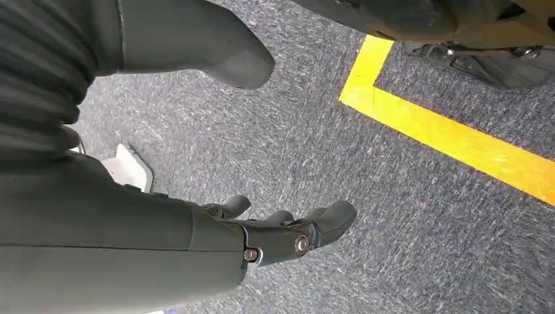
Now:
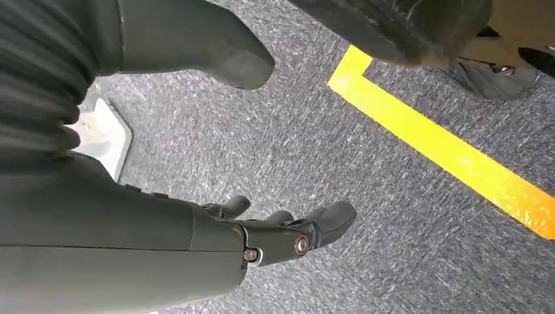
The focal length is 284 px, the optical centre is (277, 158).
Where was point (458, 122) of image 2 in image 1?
[482, 117]
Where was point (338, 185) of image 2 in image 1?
[365, 200]
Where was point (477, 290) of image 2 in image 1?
[540, 300]
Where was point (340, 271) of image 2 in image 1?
[379, 292]
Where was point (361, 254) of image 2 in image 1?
[400, 271]
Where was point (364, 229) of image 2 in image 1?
[399, 243]
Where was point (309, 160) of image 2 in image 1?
[331, 178]
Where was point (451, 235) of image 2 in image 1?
[498, 239]
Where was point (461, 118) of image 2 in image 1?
[485, 113]
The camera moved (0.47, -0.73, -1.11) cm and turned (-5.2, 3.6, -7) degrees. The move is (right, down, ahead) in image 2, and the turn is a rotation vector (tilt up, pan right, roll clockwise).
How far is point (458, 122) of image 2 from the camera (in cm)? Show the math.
Same point in image 1: (482, 117)
Lens distortion: small
With the camera's turn undone = (482, 117) rotated by (5.2, -3.6, 7) degrees = (463, 116)
Shift in y = 116 - 122 = -6 px, too small to triangulate
Depth ≈ 52.1 cm
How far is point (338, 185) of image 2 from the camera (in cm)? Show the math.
Same point in image 1: (365, 200)
Lens distortion: small
With the camera's turn undone = (365, 200) rotated by (5.2, -3.6, 7) degrees = (341, 183)
Shift in x = 341 - 338 = 3 px, too small to triangulate
Depth ≈ 67.2 cm
